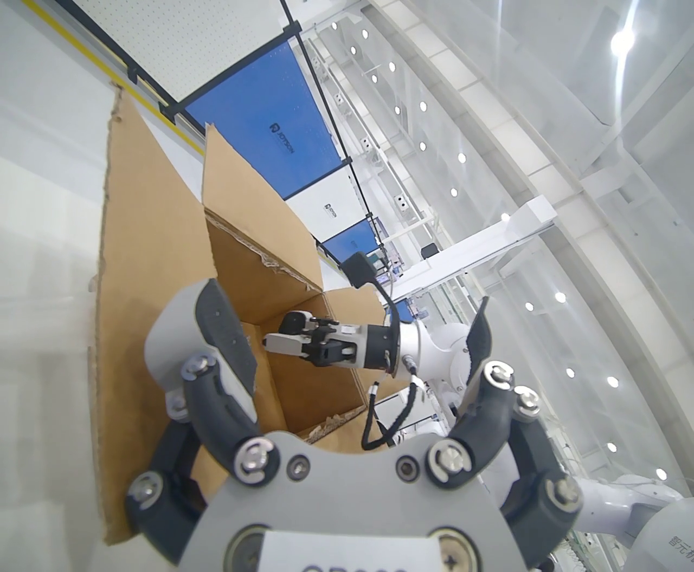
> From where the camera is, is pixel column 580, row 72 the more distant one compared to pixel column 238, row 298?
yes
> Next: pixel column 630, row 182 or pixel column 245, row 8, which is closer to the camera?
pixel column 245, row 8
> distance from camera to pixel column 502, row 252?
5.10 meters
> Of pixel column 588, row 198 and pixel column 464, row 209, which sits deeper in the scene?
pixel column 464, row 209
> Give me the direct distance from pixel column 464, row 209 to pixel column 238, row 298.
7.01 meters
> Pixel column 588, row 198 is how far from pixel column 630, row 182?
0.68 meters
